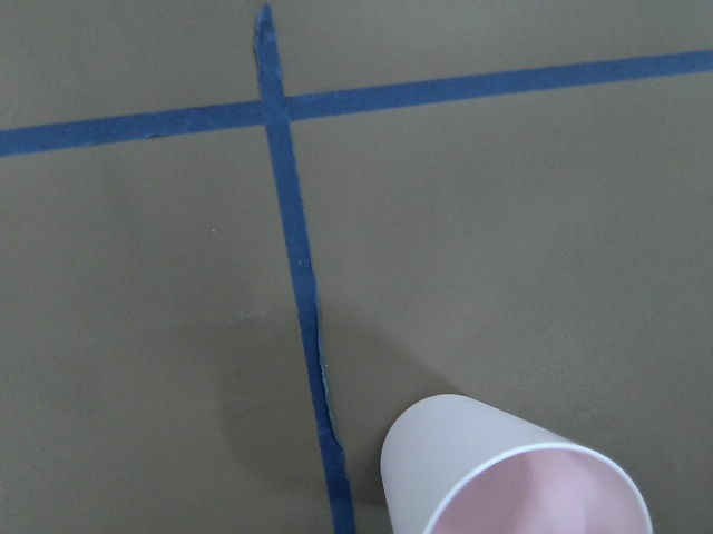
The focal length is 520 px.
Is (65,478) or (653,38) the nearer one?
(65,478)

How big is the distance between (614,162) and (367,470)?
0.598 ft

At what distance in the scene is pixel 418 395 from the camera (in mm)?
234

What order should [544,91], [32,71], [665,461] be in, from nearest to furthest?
[32,71]
[544,91]
[665,461]

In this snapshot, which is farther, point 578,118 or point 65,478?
point 578,118

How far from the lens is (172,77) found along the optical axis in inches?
8.12

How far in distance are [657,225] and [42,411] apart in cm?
28.5

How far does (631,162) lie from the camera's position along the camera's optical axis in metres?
0.244

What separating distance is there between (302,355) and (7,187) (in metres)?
0.133

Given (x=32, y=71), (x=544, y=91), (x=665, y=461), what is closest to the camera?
(x=32, y=71)

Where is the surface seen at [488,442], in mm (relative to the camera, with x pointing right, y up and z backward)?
(43, -56, -168)

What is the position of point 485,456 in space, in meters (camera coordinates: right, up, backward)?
(0.039, -0.057, -0.159)

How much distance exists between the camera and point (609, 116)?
0.791ft

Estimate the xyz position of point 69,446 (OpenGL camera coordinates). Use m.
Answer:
(-0.116, -0.072, -0.209)

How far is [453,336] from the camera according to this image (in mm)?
235

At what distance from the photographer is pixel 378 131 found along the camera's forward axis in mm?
222

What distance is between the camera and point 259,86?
0.212m

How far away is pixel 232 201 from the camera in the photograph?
0.214m

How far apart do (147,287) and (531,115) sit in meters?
0.183

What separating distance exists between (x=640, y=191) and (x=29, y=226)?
267 mm

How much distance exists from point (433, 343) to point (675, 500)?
15.5 centimetres

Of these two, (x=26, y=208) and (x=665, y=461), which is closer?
(x=26, y=208)

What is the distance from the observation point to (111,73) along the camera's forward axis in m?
0.202
